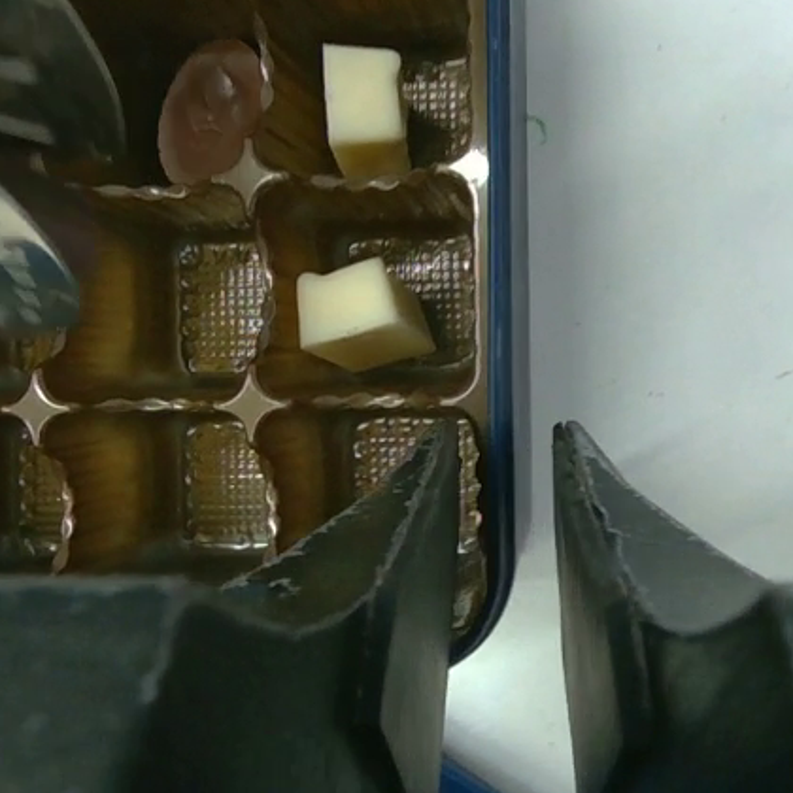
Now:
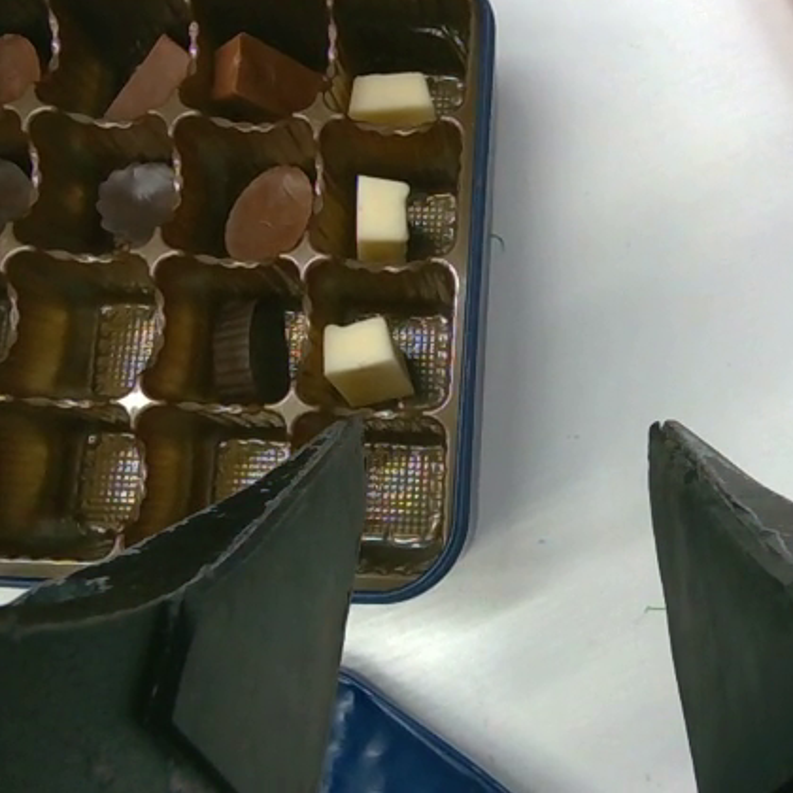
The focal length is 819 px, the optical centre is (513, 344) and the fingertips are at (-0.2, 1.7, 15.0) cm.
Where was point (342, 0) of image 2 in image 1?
out of view
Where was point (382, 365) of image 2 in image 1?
[382, 329]
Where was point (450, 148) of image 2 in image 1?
out of view
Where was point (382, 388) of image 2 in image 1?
[389, 349]
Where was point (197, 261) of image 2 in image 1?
[106, 194]
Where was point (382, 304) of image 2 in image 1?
[383, 227]
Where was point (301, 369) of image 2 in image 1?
[264, 344]
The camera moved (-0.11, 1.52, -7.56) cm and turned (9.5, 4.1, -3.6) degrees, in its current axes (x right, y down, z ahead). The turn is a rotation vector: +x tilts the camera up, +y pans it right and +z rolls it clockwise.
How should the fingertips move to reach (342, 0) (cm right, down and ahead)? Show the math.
Same point in image 1: out of view, so can't triangulate
Depth by eye ≈ 24.3 cm
Right of the camera = (x − centre x) × depth ÷ focal length = (342 − 513) × 24.3 ÷ 819 = -5.1 cm
Down from the camera = (y − centre y) × depth ÷ focal length = (0 − 344) × 24.3 ÷ 819 = -10.2 cm
From the fingertips = (right, down, depth) − fingertips = (-5.1, -10.2, 24.3) − (-0.2, 1.7, 15.0) = (-4.9, -11.9, 9.3) cm
Between the fingers? no
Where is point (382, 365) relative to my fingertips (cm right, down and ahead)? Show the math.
Same point in image 1: (382, 329)
Lens distortion: small
With the camera's turn undone = (382, 329) rotated by (-9.5, -4.1, 3.6) degrees = (316, 456)
Parallax in y = 456 − 365 = 91 px
Pixels from centre = 456 − 344 = 112 px
Depth = (focal length × move down − pixels from centre × move ahead) ÷ parallax = (819 × 1.52 − 112 × (-7.56)) ÷ 91 = (1244.88 − (-846.72)) ÷ 91 = 2091.6 ÷ 91 = 23.0 cm
Right of the camera = (x − centre x) × depth ÷ focal length = (382 − 513) × 23.0 ÷ 819 = -3.7 cm
Down from the camera = (y − centre y) × depth ÷ focal length = (365 − 344) × 23.0 ÷ 819 = 0.6 cm
From the fingertips = (right, down, depth) − fingertips = (-3.7, 0.6, 23.0) − (-0.2, 1.7, 15.0) = (-3.5, -1.1, 8.0) cm
Between the fingers? no
